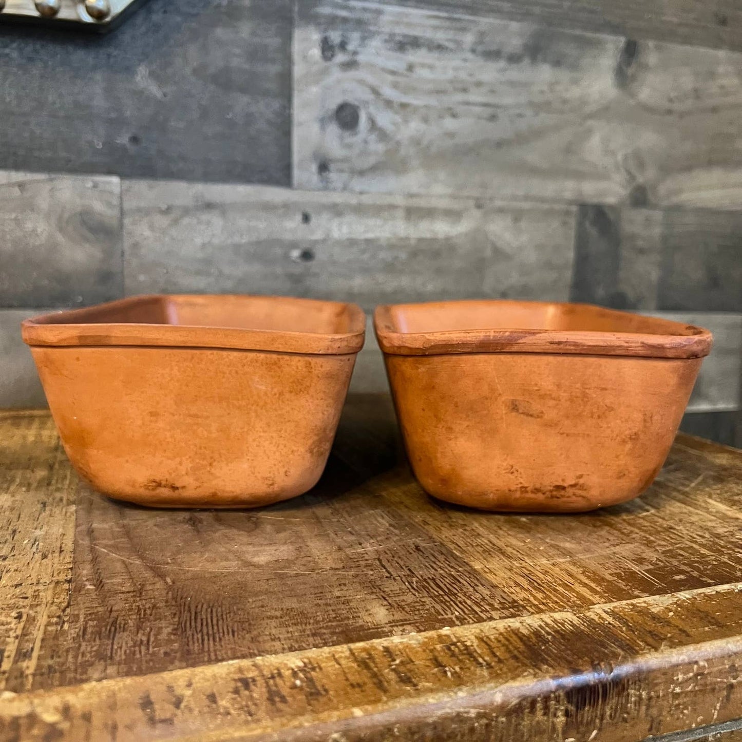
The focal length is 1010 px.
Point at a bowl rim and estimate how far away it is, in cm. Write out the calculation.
Location: (193, 335)
Edges: (21, 326), (365, 329)
Size in pixels = √((365 − 21)² + (329 − 326)²) = 344 px
Real size ≈ 12.1 cm
Depth = focal length × real size ÷ size in pixels = 1010 × 12.1 ÷ 344 = 35.5 cm
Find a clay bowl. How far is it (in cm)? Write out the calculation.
Location: (197, 393)
Edges: (46, 393), (346, 390)
Size in pixels = √((346 − 46)² + (393 − 390)²) = 300 px
Real size ≈ 10.7 cm
Depth = focal length × real size ÷ size in pixels = 1010 × 10.7 ÷ 300 = 36.0 cm
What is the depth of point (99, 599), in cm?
31.3
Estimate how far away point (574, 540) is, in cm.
36.5
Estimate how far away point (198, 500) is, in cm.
37.3
